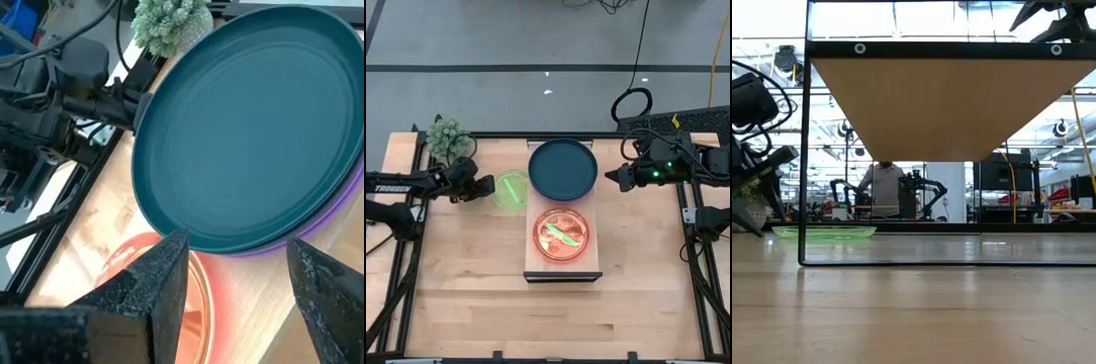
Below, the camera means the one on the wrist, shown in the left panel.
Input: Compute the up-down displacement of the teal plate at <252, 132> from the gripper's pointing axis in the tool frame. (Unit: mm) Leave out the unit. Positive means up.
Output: +5
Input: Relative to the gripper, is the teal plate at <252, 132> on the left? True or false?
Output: false
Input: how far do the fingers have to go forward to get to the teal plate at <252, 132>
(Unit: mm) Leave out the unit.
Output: 149
